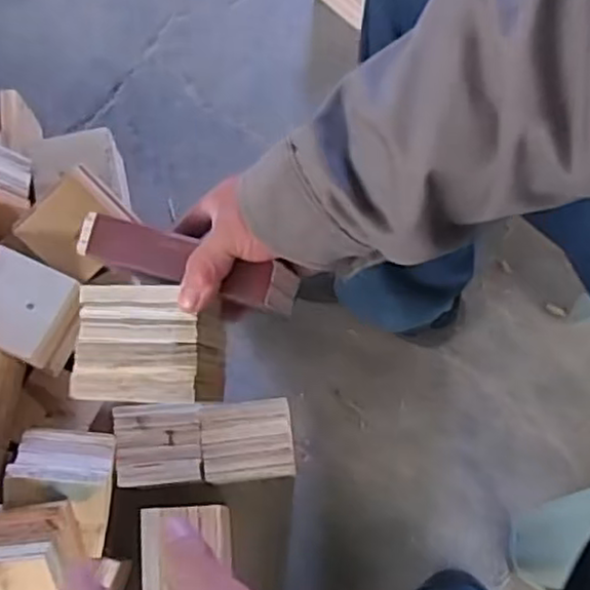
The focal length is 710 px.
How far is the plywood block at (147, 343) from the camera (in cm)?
51.4
